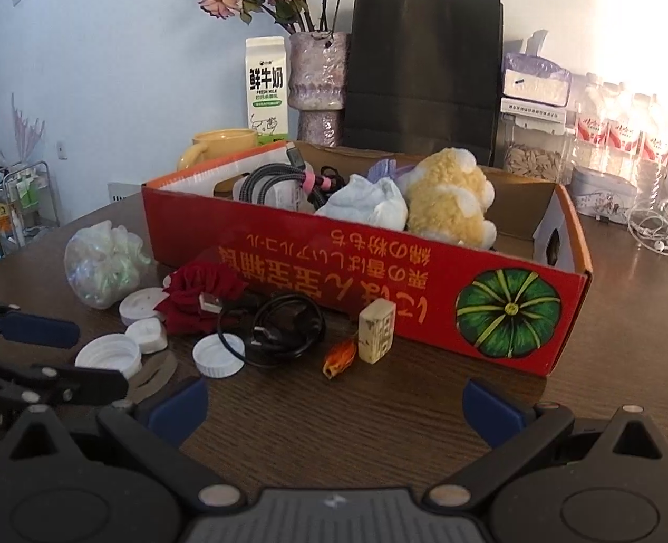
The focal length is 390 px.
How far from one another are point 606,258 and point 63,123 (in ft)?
5.873

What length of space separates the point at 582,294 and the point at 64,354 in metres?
0.321

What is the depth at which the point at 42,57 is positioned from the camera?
46.49 inches

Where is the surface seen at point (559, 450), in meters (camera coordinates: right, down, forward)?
(0.052, 0.041, 0.073)

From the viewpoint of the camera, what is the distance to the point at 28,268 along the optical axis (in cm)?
32.9

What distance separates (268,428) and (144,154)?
3.803 ft

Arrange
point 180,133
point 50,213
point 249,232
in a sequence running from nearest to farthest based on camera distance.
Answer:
point 249,232, point 180,133, point 50,213

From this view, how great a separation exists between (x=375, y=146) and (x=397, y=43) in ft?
0.621

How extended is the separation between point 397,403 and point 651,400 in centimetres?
17.2

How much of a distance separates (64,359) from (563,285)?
305 millimetres

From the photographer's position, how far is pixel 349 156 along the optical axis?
446 millimetres

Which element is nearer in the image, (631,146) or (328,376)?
(328,376)

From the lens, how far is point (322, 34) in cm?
59.2

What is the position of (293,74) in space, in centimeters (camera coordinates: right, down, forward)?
(-7.4, -35.8, 64.8)

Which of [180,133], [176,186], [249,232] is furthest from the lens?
[180,133]

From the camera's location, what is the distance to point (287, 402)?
195mm

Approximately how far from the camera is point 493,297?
0.200 meters

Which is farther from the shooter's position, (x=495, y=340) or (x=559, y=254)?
(x=559, y=254)

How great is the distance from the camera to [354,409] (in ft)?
0.629

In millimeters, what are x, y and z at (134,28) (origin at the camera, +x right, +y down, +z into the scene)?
(-605, -748, 913)

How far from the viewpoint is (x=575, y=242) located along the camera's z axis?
8.59 inches

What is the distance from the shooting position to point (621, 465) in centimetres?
5.2

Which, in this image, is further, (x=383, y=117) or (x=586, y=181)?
(x=383, y=117)
